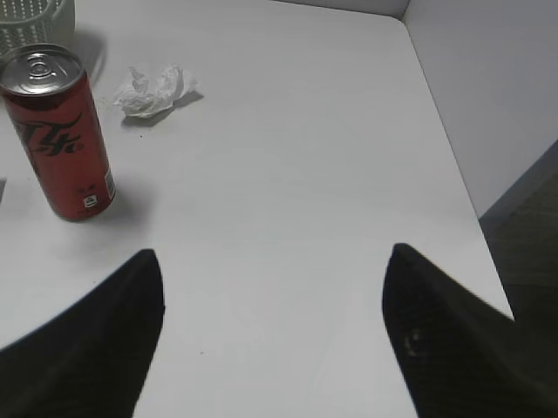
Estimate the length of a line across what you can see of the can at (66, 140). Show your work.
True size: about 14.2 cm
Edge pixels: (28, 46), (96, 214)
Apparent size = sqrt((96 - 28)^2 + (214 - 46)^2) = 181 px
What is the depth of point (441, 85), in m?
0.514
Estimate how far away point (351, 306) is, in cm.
35.5
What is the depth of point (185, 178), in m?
0.412
